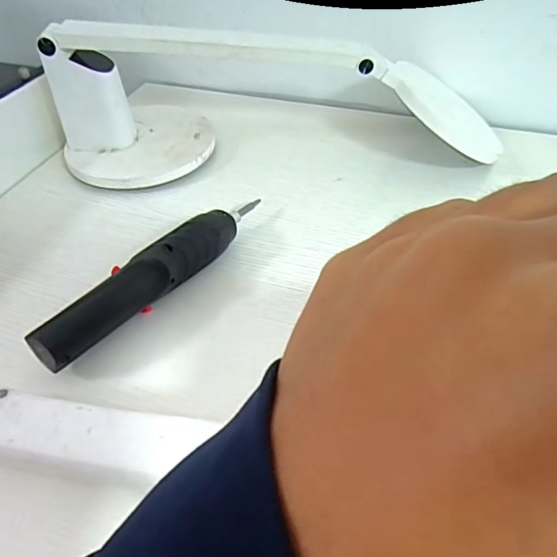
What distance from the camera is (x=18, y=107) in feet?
1.632

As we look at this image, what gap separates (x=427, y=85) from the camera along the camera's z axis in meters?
0.517

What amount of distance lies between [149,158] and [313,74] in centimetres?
26.7

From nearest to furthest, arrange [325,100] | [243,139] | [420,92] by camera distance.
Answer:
[420,92]
[243,139]
[325,100]

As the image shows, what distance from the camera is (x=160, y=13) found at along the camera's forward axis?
25.46 inches

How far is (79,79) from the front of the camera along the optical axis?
0.483 m

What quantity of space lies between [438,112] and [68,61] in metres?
0.385

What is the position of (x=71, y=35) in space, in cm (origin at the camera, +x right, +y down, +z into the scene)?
(-20.9, -24.6, 47.2)

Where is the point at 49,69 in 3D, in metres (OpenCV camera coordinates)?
(-0.236, -0.215, 0.480)

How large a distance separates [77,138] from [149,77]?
0.776ft

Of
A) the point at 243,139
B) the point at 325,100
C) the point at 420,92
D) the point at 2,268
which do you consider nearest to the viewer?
the point at 2,268

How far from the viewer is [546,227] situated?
82 mm

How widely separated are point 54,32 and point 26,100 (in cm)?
8.3

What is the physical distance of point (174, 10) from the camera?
2.091 ft

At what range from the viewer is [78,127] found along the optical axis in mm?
523

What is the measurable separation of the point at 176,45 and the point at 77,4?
343 millimetres

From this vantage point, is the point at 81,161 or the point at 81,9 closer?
the point at 81,161

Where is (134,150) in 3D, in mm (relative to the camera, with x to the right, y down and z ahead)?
(-167, -148, 541)

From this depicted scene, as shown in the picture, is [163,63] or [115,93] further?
[163,63]

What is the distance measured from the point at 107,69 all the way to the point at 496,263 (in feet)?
1.711

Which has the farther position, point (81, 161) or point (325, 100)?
point (325, 100)

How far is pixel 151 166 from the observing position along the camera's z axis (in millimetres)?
519

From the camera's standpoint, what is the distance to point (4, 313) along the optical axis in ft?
1.318
